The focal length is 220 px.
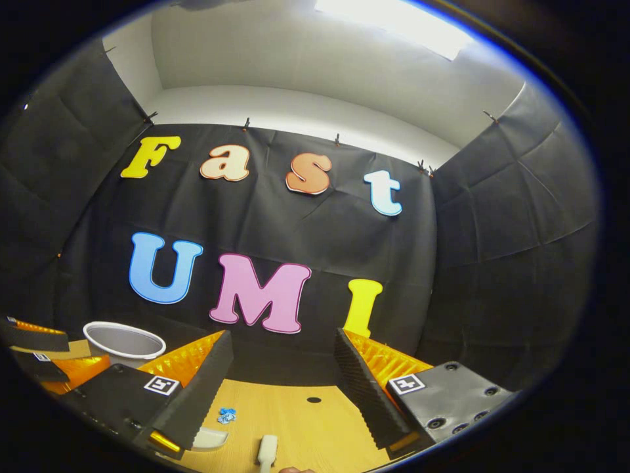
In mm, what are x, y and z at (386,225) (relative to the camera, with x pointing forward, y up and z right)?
(950, 58, 341)

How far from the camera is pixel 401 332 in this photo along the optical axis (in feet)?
2.668

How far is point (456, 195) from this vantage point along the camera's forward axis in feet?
3.049

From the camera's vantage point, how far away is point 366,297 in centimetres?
82.4

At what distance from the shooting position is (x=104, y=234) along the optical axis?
1.906 feet

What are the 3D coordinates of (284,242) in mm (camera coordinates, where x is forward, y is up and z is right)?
(811, -25, -118)

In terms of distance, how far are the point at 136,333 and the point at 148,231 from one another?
500 mm

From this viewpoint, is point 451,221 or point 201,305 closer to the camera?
point 201,305

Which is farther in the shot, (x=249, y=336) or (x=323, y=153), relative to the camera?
(x=323, y=153)

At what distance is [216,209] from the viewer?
79.0cm

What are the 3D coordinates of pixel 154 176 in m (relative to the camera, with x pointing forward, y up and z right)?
(0.714, 0.325, -0.715)

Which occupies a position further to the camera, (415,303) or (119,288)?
(415,303)

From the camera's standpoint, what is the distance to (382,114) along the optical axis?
1.741 metres

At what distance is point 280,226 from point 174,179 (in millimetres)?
562

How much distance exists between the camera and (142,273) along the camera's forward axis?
624 mm

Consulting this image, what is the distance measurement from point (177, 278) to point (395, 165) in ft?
4.226

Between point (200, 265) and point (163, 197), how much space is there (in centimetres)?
39.5

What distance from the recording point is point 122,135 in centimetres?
56.2

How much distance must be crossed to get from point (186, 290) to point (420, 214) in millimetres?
1171

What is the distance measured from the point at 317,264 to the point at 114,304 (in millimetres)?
907

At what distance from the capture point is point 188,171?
0.806 metres
